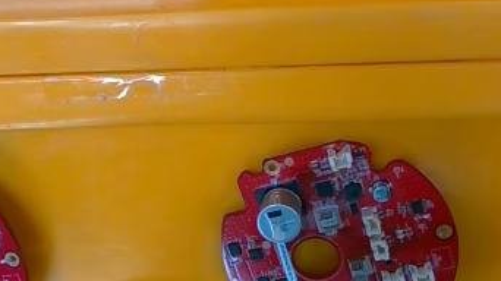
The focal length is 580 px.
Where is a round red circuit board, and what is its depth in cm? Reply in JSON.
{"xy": [391, 240], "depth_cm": 21.9}
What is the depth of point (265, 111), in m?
0.153
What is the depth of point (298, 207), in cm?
21.1
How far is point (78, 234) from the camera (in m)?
0.236
